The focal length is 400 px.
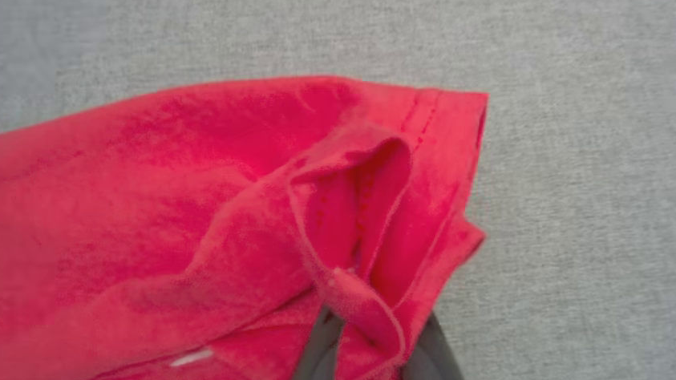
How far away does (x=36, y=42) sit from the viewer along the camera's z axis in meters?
0.157

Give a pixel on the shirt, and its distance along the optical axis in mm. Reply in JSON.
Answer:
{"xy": [89, 221], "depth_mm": 127}

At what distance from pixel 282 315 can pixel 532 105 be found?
11.3cm

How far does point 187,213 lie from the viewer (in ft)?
0.414

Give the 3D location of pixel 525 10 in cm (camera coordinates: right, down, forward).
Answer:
(7.2, -6.9, 15.3)

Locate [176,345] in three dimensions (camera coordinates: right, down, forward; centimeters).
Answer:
(-4.9, 4.6, 11.7)

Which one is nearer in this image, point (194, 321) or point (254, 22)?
point (194, 321)

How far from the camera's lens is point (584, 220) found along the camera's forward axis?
0.129 meters

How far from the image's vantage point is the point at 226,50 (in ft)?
0.497

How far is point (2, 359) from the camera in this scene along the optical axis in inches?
4.75

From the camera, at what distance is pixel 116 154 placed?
13.3cm

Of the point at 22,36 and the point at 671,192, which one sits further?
the point at 22,36

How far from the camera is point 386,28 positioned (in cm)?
15.2

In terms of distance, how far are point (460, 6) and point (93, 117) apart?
0.445ft

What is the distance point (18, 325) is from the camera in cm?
12.4

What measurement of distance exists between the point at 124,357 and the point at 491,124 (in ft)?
0.462

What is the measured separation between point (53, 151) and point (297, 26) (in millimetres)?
93
